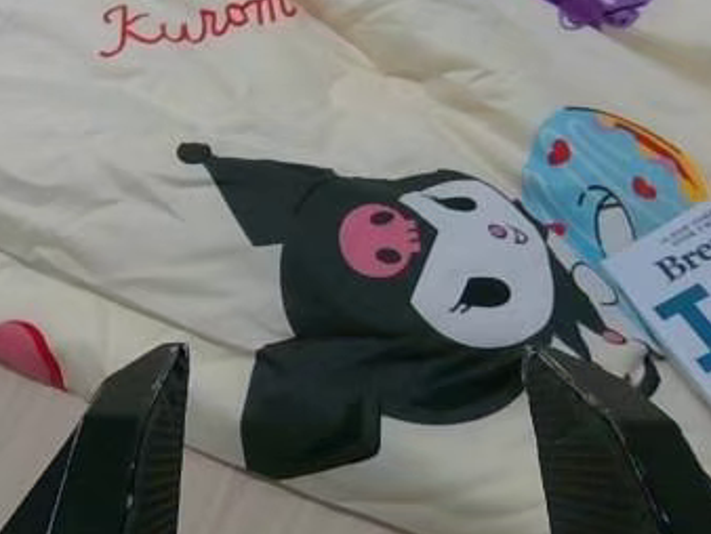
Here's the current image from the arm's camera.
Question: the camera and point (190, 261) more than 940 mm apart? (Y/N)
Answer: N

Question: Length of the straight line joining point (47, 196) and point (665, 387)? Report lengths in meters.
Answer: approximately 0.312 m

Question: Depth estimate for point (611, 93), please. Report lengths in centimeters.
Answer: approximately 48.4 cm

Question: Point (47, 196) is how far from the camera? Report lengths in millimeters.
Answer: approximately 439 mm

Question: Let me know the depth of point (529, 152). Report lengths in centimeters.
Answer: approximately 45.9 cm

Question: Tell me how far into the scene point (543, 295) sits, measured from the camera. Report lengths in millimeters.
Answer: approximately 401 mm

